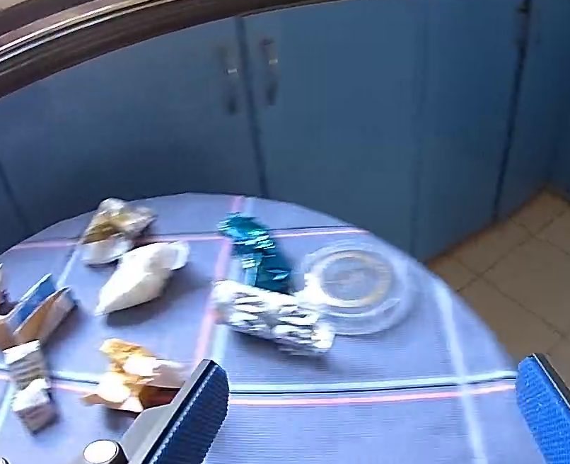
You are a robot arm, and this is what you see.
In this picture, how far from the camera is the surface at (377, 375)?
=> about 260 mm
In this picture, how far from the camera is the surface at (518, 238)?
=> about 1208 mm
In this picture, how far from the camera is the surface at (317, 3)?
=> about 601 mm
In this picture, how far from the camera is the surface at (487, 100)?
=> about 931 mm
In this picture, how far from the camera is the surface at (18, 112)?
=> about 460 mm
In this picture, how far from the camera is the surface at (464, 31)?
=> about 778 mm
